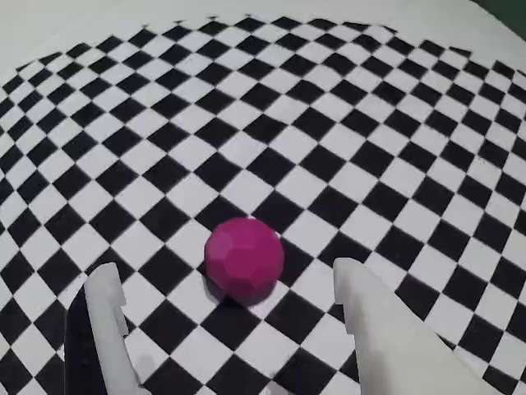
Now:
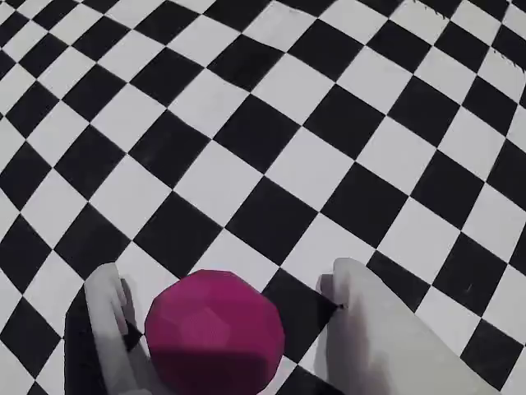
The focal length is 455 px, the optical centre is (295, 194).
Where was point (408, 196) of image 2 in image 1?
[359, 203]
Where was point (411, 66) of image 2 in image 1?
[366, 134]
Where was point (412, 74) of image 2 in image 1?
[366, 139]
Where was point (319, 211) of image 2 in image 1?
[305, 209]
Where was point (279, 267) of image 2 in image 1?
[282, 236]
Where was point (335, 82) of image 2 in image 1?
[318, 143]
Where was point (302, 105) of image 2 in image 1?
[298, 154]
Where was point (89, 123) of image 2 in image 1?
[166, 154]
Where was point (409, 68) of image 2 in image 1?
[365, 135]
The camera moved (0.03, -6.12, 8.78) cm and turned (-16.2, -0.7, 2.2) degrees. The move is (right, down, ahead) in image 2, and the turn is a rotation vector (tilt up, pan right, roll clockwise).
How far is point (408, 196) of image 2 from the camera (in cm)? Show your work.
Match in image 1: (359, 203)
Lens distortion: small
With the camera's turn undone = (359, 203) rotated by (16.2, 0.7, -2.2) degrees = (365, 69)
Shift in y = 69 - 196 = -127 px
Pixels from centre = 69 - 194 = -125 px
Depth = (focal length * move down - pixels from centre * move ahead) / shift = (455 * (-6.12) - (-125) * 8.78) / (-127) = (-2784.6 - (-1097.5)) / (-127) = -1687.1 / (-127) = 13.3 cm
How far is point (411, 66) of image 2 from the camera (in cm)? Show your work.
Match in image 1: (366, 134)
Lens distortion: too large to triangulate
Depth by eye: about 15.1 cm
